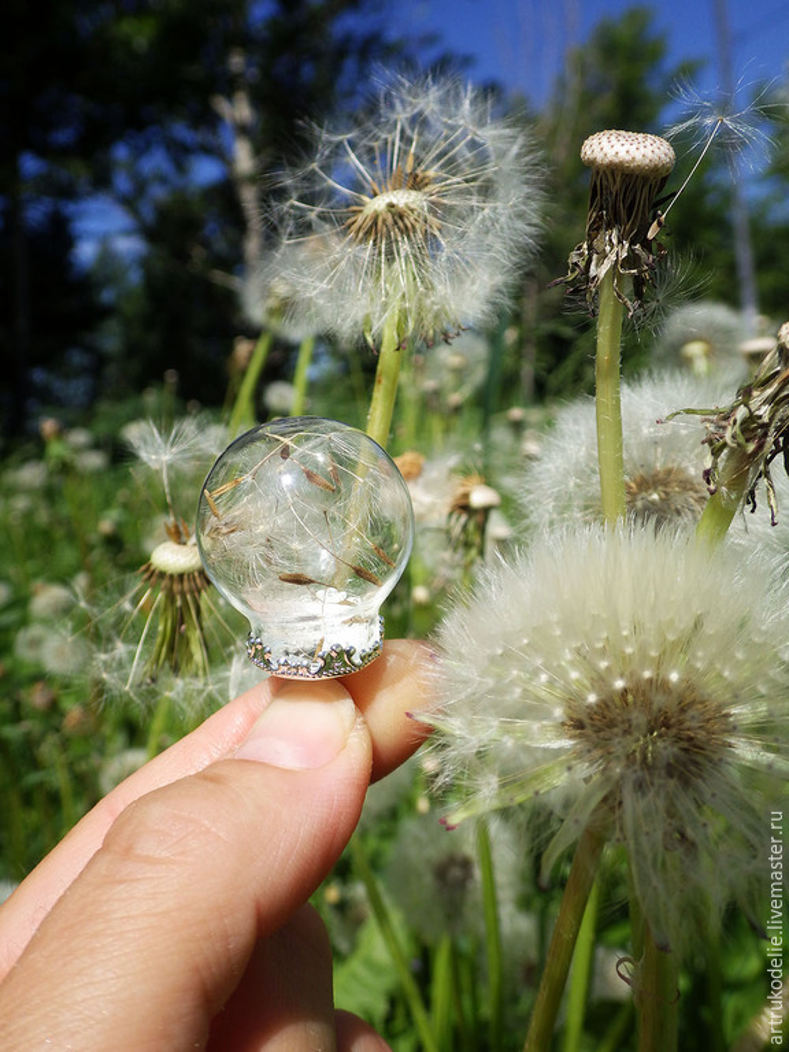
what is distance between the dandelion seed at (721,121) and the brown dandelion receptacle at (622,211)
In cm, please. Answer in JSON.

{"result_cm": 2.2}

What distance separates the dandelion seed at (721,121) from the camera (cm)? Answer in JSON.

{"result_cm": 14.8}

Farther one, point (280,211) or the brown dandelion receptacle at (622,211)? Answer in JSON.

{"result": "point (280,211)"}

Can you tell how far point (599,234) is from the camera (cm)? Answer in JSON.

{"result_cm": 14.3}

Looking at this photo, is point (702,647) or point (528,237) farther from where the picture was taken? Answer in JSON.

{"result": "point (528,237)"}

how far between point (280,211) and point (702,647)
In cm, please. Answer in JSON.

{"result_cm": 12.2}

